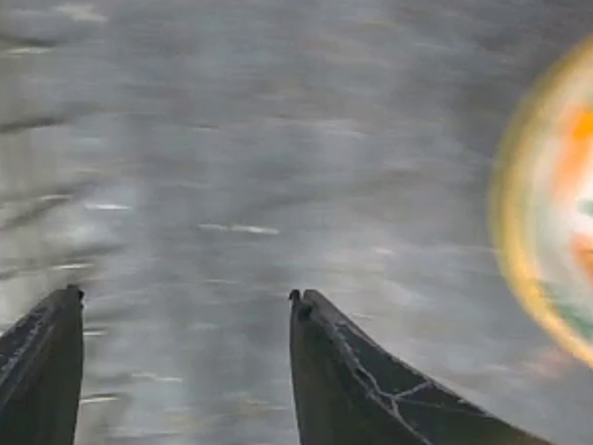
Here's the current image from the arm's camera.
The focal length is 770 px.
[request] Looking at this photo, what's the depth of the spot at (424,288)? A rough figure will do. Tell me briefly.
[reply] From the lens, the spot at (424,288) is about 320mm away.
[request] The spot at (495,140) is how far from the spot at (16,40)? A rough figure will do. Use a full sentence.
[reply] The vector from the spot at (16,40) to the spot at (495,140) has a length of 193mm.
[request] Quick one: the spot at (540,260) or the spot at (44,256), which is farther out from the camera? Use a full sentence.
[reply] Of the spot at (44,256) and the spot at (540,260), the one with the larger depth is the spot at (44,256).
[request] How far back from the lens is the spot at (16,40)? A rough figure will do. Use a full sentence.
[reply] The z-distance from the camera to the spot at (16,40) is 298mm.
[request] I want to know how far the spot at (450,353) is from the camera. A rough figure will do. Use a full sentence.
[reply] The photo places the spot at (450,353) at a depth of 325mm.
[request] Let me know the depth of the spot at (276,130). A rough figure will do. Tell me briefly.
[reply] The depth of the spot at (276,130) is 308mm.
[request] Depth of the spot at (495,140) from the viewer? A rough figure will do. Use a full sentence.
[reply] Seen from the camera, the spot at (495,140) lies at a depth of 311mm.
